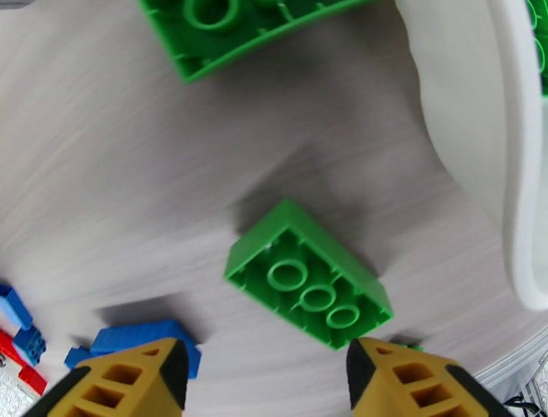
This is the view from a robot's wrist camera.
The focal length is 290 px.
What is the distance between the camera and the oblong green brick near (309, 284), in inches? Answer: Looks like 3.8 inches.
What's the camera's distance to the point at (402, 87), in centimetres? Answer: 8.1 centimetres, roughly.
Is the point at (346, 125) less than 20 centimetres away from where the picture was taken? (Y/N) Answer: Y.
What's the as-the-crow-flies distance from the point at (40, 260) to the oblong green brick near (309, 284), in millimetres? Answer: Roughly 158 millimetres.
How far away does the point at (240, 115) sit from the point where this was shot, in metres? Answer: 0.089 metres from the camera.
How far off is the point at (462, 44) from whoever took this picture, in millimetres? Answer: Maybe 42 millimetres.
